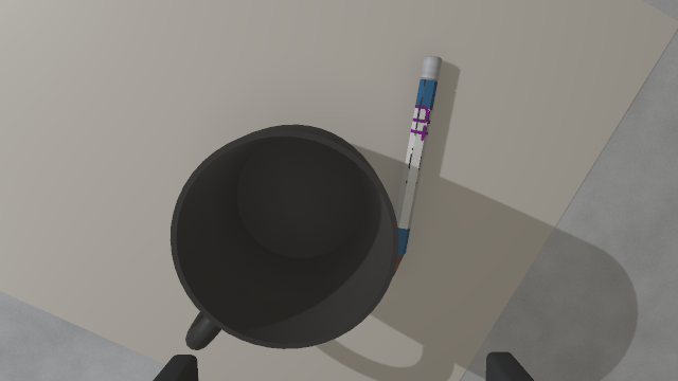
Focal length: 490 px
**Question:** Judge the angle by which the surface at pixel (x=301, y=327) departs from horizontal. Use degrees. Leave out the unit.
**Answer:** 90

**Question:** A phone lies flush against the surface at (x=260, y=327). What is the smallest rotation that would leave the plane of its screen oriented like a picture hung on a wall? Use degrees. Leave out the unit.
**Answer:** 0

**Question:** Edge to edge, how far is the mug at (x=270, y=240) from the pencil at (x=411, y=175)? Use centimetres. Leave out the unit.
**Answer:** 1.7

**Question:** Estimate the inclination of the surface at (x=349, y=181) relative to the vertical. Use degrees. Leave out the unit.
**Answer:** 90

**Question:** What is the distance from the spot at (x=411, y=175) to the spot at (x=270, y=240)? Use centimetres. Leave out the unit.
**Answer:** 8.8

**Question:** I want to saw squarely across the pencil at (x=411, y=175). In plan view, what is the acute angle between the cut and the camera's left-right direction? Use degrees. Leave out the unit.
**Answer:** 10

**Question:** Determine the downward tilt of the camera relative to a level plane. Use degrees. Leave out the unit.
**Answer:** 79

